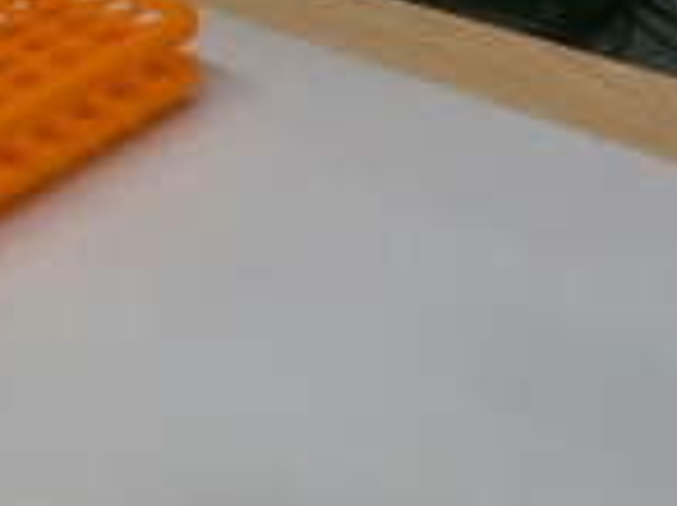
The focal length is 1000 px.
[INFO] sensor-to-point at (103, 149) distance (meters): 0.469
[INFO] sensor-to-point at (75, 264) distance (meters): 0.403
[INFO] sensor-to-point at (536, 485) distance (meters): 0.306
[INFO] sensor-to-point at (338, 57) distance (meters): 0.521
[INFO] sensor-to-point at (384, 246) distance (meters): 0.401
